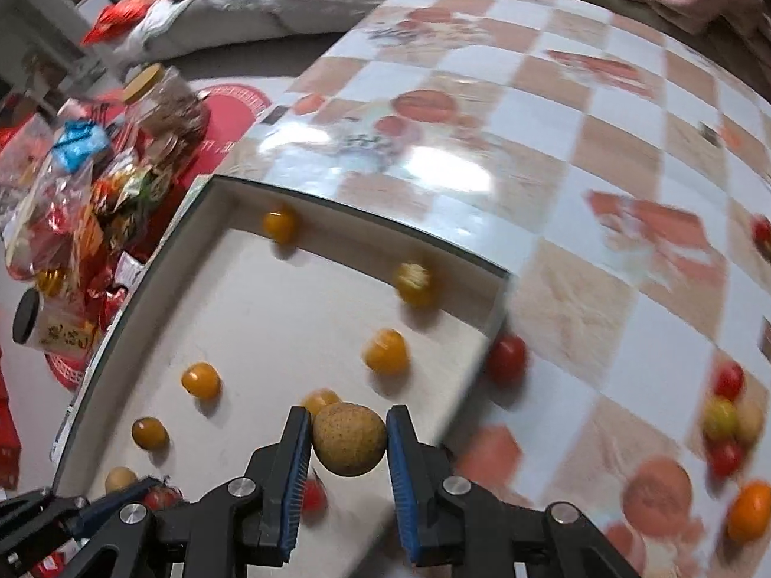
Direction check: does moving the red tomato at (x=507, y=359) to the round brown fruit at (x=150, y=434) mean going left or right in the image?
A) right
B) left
B)
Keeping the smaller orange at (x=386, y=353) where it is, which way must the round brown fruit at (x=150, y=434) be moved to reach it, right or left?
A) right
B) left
A)
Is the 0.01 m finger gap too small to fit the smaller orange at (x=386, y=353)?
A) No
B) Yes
B)
